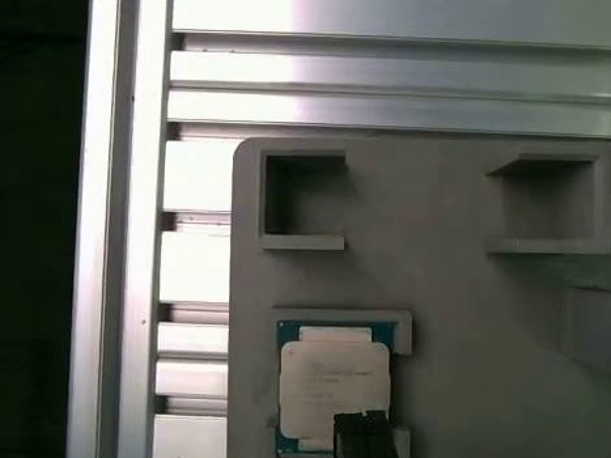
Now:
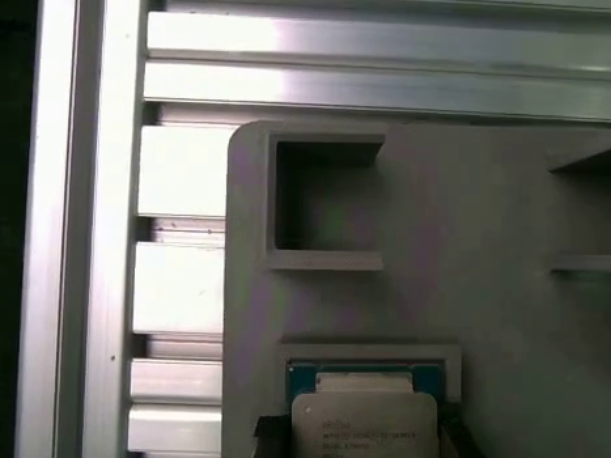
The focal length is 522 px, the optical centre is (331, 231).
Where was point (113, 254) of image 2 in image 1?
[144, 242]
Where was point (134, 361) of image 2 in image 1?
[160, 325]
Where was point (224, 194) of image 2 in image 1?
[230, 193]
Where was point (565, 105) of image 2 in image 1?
[503, 121]
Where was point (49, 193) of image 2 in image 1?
[95, 193]
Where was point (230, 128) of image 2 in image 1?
[235, 142]
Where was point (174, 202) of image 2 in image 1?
[192, 199]
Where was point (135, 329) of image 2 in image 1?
[161, 299]
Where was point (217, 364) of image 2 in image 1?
[225, 326]
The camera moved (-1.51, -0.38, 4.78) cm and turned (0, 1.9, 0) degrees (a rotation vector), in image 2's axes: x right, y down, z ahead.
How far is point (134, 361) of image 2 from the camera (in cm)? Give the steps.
In image 1: (160, 325)
Lens distortion: small
Without the rotation = (160, 325) rotated by (0, -1.9, 0) degrees = (141, 326)
Shift in y = 326 − 361 = -35 px
Pixels from centre = 326 − 231 = 95 px
Depth = (focal length × move down − pixels from centre × move ahead) / shift = (522 × (-0.38) − 95 × 4.78) / (-35) = (-198.36 − 454.1) / (-35) = -652.46 / (-35) = 18.6 cm
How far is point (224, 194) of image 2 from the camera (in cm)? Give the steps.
In image 1: (230, 193)
Lens distortion: small
Without the rotation = (230, 193) rotated by (0, -1.9, 0) degrees = (212, 193)
Shift in x = 212 − 224 = -12 px
Pixels from centre = 212 − 331 = -119 px
Depth = (focal length × move right − pixels from centre × move ahead) / shift = (522 × (-1.51) − (-119) × 4.78) / (-12) = (-788.22 − (-568.82)) / (-12) = -219.4 / (-12) = 18.3 cm
